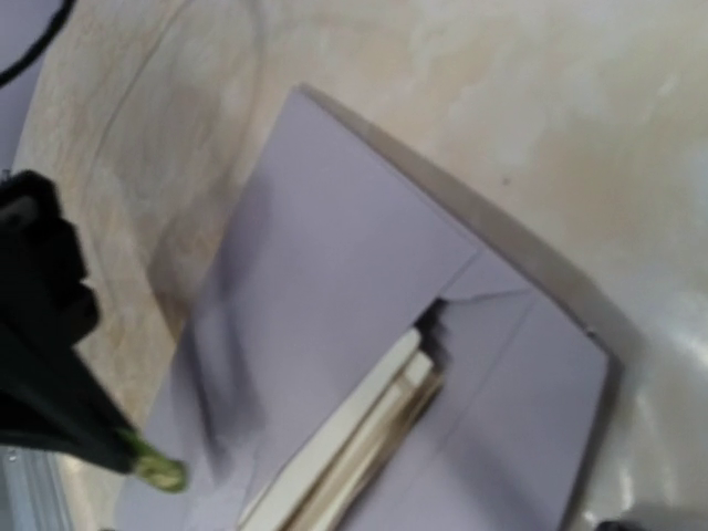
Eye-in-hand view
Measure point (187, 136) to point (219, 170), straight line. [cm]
Approx. 3.7 cm
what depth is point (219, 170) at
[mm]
Approx. 211 mm
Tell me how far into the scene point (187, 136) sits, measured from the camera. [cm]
Approx. 23.5 cm
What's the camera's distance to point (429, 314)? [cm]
Approx. 12.8 cm
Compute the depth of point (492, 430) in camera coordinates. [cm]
Approx. 11.3 cm
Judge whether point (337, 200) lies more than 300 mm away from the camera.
No
